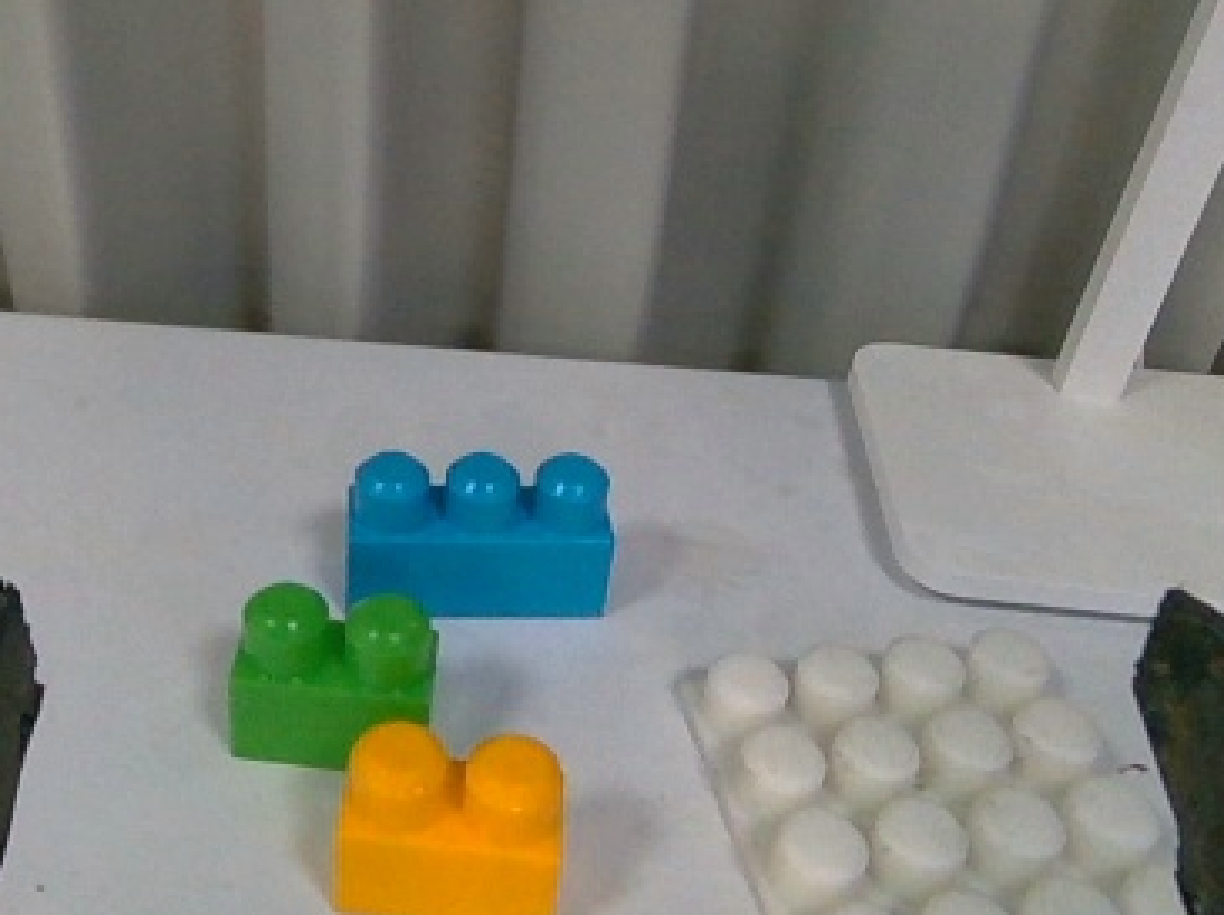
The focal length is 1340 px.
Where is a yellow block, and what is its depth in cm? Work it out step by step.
Pixel: (444, 846)
Endpoints: (343, 813), (563, 839)
Apparent span = sqrt((563 - 343)**2 + (839 - 813)**2) = 222 px
Physical span ~ 6.2 cm
Distance from the camera = focal length * physical span / apparent span = 1340 * 6.2 / 222 = 37.4 cm
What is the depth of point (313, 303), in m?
0.708
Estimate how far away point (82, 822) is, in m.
0.413
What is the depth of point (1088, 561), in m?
0.529
